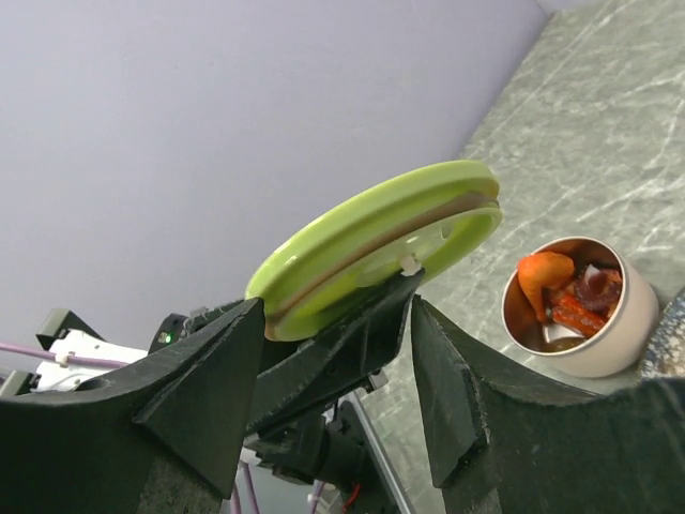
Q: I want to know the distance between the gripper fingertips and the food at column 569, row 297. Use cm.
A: 31.7
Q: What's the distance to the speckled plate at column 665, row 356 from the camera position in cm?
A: 32.1
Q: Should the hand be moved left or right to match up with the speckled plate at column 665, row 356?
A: right
